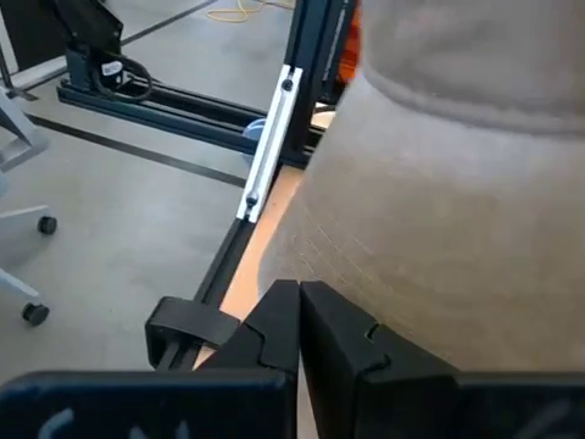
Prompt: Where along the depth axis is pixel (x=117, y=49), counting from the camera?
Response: Approximately 0.40 m.

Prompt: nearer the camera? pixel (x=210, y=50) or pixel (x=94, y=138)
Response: Pixel (x=94, y=138) is the nearer one.

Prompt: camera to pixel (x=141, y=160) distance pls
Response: The camera is 1.83 m from pixel (x=141, y=160).

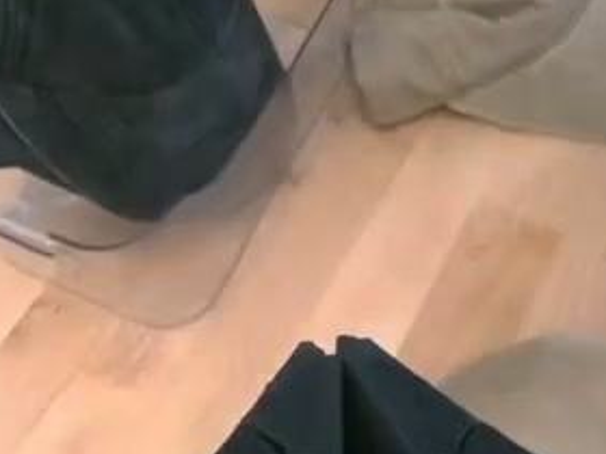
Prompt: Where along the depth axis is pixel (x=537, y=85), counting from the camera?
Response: Approximately 0.40 m.

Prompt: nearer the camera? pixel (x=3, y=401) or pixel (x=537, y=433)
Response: Pixel (x=537, y=433) is the nearer one.

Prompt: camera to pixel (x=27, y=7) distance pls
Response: The camera is 0.27 m from pixel (x=27, y=7).

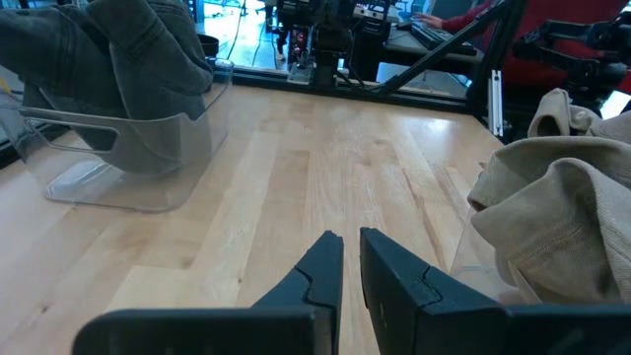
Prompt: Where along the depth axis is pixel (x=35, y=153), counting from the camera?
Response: Approximately 0.32 m.

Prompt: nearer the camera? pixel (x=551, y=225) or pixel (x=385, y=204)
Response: Pixel (x=551, y=225) is the nearer one.

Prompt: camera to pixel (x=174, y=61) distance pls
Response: The camera is 0.33 m from pixel (x=174, y=61).

